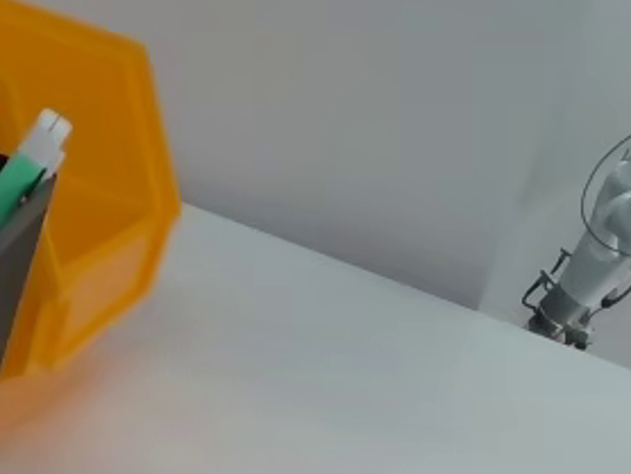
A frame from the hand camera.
1. Camera-to-spot at [468, 413] range (centimeters)?
Depth: 62.0 cm.
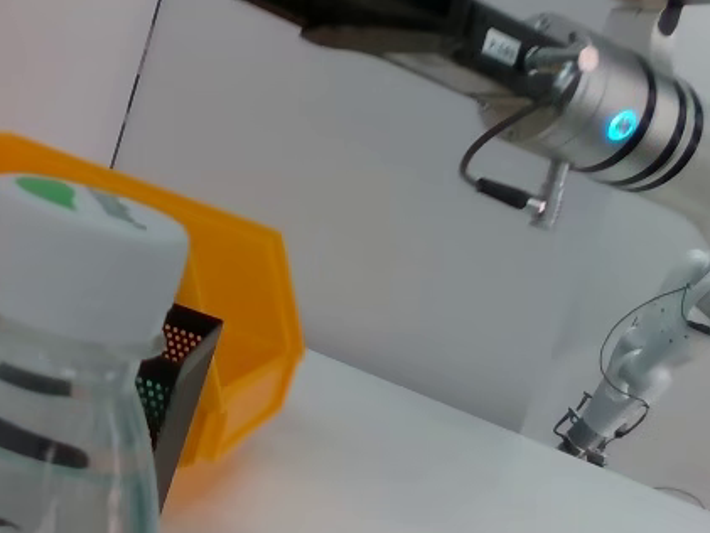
2. Camera-to-spot at [267, 144] range (centimeters)?
Depth: 85.0 cm.
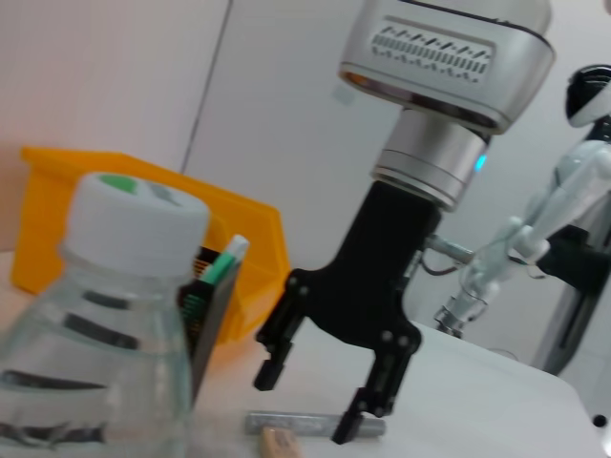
3. Camera-to-eraser seen at [276, 441] range (centimeters)?
Depth: 36.8 cm.
